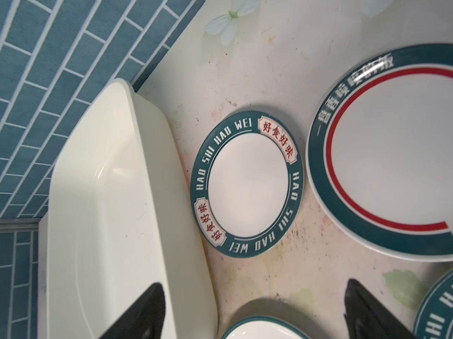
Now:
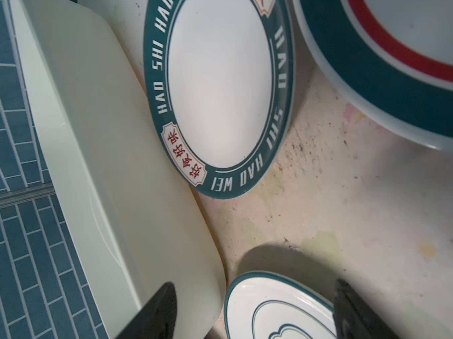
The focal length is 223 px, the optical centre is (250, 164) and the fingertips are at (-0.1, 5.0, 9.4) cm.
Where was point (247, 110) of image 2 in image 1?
[266, 204]
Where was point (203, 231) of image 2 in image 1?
[208, 283]
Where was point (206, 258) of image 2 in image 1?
[207, 305]
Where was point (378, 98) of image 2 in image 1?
[339, 216]
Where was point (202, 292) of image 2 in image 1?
[198, 333]
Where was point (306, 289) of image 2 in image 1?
[292, 326]
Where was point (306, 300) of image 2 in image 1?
[291, 335]
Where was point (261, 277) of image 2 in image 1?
[257, 320]
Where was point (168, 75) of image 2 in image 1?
[211, 168]
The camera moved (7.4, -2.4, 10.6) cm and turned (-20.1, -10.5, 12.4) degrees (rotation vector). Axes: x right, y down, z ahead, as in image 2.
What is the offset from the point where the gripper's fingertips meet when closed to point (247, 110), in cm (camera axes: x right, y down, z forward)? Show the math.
In image 1: (266, 204)
Lens distortion: small
Without the rotation = (266, 204) rotated by (20.1, 10.5, -12.4) degrees = (308, 116)
Parallax in x = 308 − 247 = 61 px
Pixels from centre = 308 − 250 = 58 px
Depth = (focal length × move right − pixels from centre × move ahead) / parallax = (223 × 7.4 − 58 × 10.6) / 61 = (1650.2 − 614.8) / 61 = 1035.4 / 61 = 17.0 cm
Right of the camera ≈ -0.2 cm
Down from the camera ≈ -3.9 cm
Offset = (right, down, depth) − fingertips = (-0.2, -3.9, 17.0) − (-0.1, 5.0, 9.4) = (-0.1, -8.9, 7.6) cm
If I closed now, would that point be between the fingertips? no
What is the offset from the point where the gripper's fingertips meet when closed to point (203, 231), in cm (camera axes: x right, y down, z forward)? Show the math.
In image 1: (208, 283)
Lens distortion: small
Without the rotation = (208, 283) rotated by (20.1, 10.5, -12.4) degrees = (267, 196)
Parallax in x = 267 − 203 = 64 px
Pixels from centre = 267 − 250 = 17 px
Depth = (focal length × move right − pixels from centre × move ahead) / parallax = (223 × 7.4 − 17 × 10.6) / 64 = (1650.2 − 180.2) / 64 = 1470 / 64 = 23.0 cm
Right of the camera ≈ -4.8 cm
Down from the camera ≈ 6.5 cm
Offset = (right, down, depth) − fingertips = (-4.8, 6.5, 23.0) − (-0.1, 5.0, 9.4) = (-4.7, 1.5, 13.6) cm
If I closed now, would that point be between the fingertips? no
